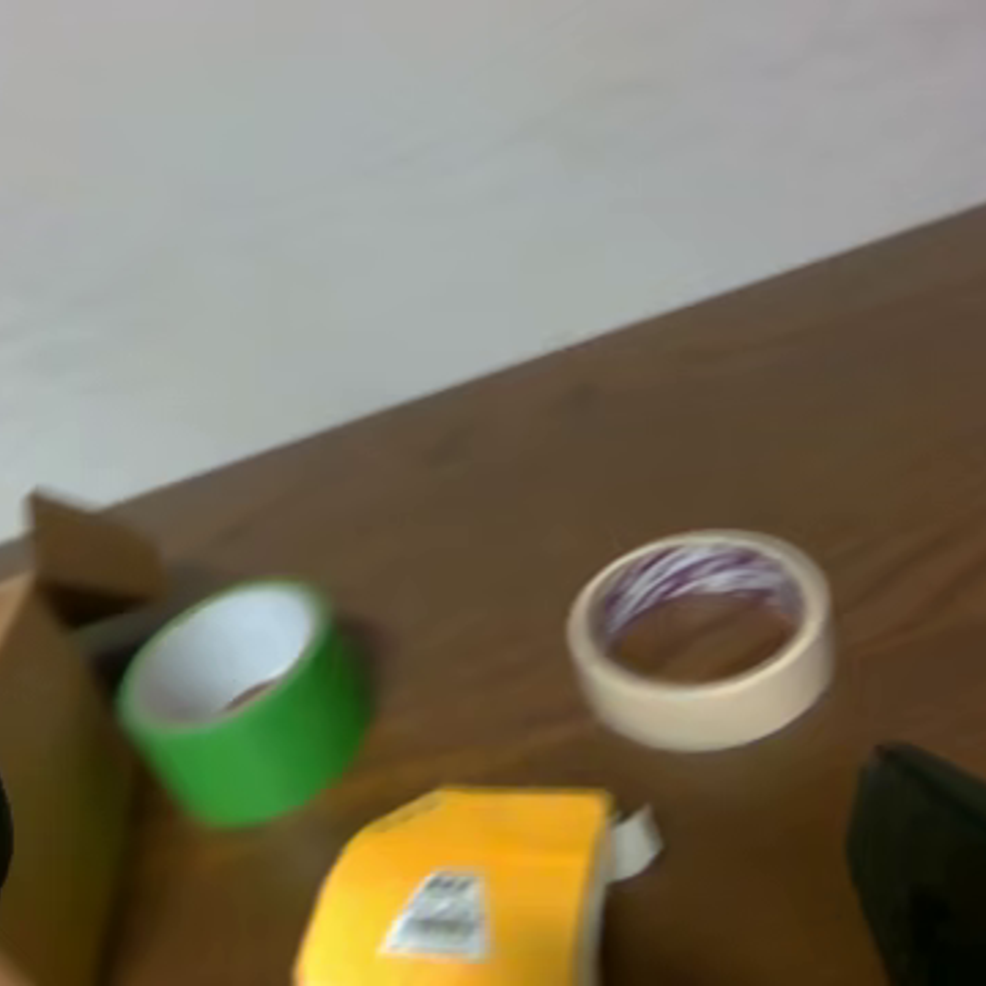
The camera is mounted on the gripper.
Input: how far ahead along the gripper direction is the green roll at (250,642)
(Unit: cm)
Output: Approximately 25.9 centimetres.
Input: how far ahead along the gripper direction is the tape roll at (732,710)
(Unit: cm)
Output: Approximately 16.2 centimetres.
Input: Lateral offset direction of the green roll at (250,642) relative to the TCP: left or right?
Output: Left, I think.
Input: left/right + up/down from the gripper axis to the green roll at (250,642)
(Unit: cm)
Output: The gripper should go 7.8 centimetres left and 15.5 centimetres down.
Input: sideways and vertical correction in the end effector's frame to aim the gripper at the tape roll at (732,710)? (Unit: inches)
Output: The sideways and vertical offset from the gripper's axis to the tape roll at (732,710) is 4.0 inches right and 4.5 inches down.
